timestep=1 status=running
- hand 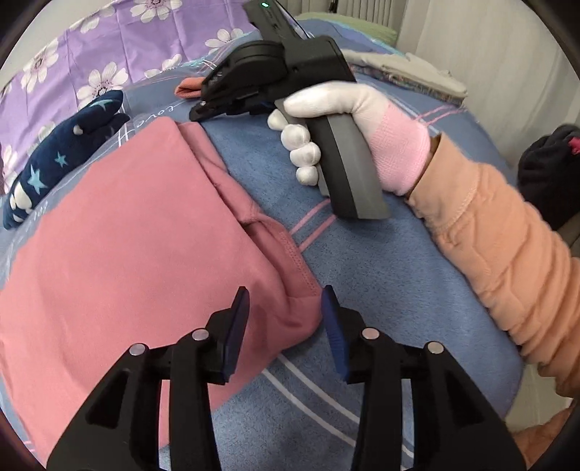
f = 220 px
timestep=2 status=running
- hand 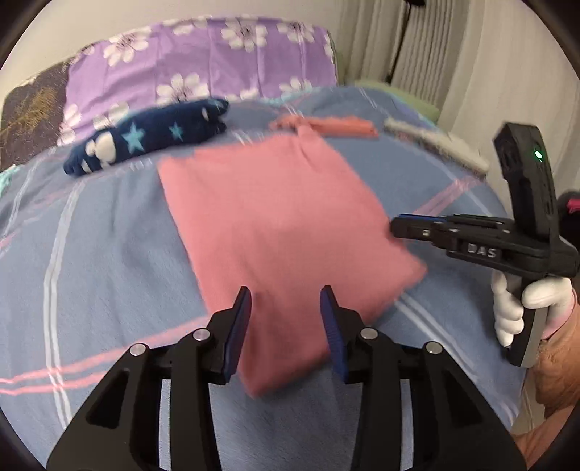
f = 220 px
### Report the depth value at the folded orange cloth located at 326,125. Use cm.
Looks like 40.3 centimeters.

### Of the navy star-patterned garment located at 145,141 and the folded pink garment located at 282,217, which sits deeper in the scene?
Probably the navy star-patterned garment.

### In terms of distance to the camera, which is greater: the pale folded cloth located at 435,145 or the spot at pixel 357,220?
The pale folded cloth located at 435,145 lies farther out.

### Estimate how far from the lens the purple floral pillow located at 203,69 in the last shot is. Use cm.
75.3 centimeters from the camera.

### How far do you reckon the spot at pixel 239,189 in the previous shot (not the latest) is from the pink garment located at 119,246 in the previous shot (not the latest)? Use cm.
My estimate is 11.5 centimeters.

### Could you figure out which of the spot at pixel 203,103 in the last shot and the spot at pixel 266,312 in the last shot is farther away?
the spot at pixel 203,103 in the last shot

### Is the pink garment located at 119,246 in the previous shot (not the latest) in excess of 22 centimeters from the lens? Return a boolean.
False

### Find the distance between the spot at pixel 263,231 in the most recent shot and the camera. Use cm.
I'd say 18.1 centimeters.

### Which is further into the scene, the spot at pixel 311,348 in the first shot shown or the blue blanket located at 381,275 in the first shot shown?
Farther: the blue blanket located at 381,275 in the first shot shown

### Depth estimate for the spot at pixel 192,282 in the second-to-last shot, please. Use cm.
About 13.7 centimeters from the camera.

